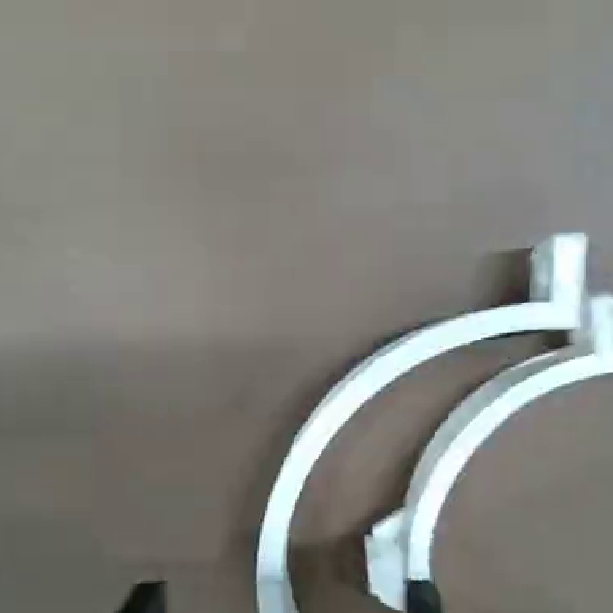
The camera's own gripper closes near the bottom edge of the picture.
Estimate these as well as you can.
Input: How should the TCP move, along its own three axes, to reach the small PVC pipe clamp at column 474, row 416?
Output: right 5.0 cm, then up 4.4 cm, then forward 1.8 cm
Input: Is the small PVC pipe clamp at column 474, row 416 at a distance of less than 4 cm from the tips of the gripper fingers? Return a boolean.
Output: false
